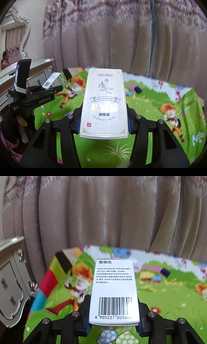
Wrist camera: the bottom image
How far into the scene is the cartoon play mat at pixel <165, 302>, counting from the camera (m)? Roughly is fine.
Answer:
0.29 m.
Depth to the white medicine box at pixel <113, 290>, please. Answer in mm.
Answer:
85 mm.
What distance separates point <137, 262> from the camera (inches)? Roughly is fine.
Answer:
21 in.
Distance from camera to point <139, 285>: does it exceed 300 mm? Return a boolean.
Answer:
True
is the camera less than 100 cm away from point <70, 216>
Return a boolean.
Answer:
True
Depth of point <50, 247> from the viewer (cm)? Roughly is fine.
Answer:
52 cm.
